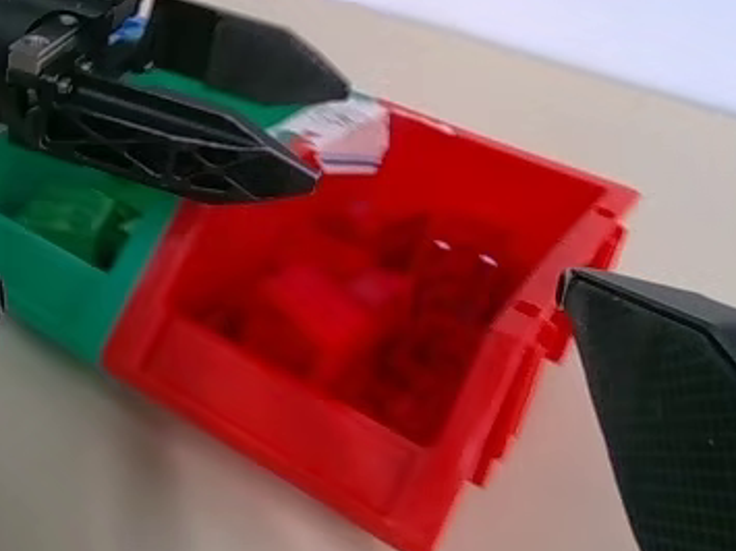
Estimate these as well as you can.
Distance from camera to the torn white label near [341, 127]: does it exceed 40 cm?
(A) No
(B) Yes
A
Tell me the distance between the camera and the green block near [71, 222].
(A) 31.0 cm
(B) 63.4 cm
(C) 129.8 cm
A
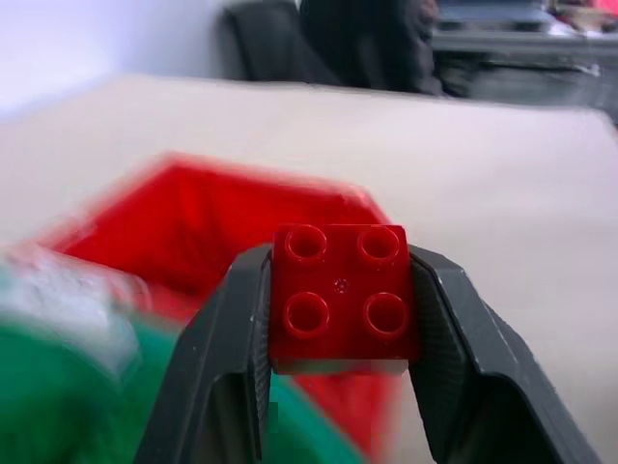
Distance from camera to the spot at pixel [308, 288]: does it exceed 6 cm?
(A) Yes
(B) No
A
Tell me the distance between the camera and the small red studded block near [342, 296].
(A) 21.3 cm
(B) 13.5 cm
(C) 8.6 cm
C
